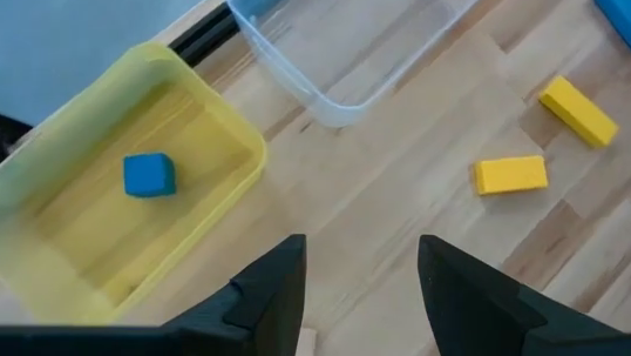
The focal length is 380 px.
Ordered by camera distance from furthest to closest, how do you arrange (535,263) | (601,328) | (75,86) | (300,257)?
(75,86), (535,263), (300,257), (601,328)

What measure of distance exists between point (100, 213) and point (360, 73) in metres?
0.255

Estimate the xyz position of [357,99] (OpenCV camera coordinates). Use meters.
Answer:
(0.038, -0.071, 0.347)

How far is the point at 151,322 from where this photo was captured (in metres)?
0.309

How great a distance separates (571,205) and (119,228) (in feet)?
1.321

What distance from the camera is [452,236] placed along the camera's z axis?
33.1 cm

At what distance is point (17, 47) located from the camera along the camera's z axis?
3.984ft

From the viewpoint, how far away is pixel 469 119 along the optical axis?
34.9 centimetres

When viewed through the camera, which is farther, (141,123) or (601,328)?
(141,123)

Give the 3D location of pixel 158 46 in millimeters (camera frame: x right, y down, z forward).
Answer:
(-112, -94, 280)

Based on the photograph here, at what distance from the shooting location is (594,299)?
1.074ft

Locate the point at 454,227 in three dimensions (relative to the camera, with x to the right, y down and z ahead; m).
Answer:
(0.124, 0.044, 0.332)

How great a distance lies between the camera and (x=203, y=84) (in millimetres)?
280

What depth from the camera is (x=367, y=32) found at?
0.358 meters

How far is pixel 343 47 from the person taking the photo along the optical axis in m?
0.354

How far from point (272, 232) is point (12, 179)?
18.9 cm

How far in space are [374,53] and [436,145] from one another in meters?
0.103

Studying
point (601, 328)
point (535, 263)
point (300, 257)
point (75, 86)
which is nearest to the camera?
point (601, 328)

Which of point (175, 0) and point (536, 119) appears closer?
point (536, 119)

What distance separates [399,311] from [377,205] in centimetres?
9.3

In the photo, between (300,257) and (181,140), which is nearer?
(300,257)

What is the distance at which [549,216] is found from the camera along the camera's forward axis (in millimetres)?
338

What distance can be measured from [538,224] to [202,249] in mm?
300
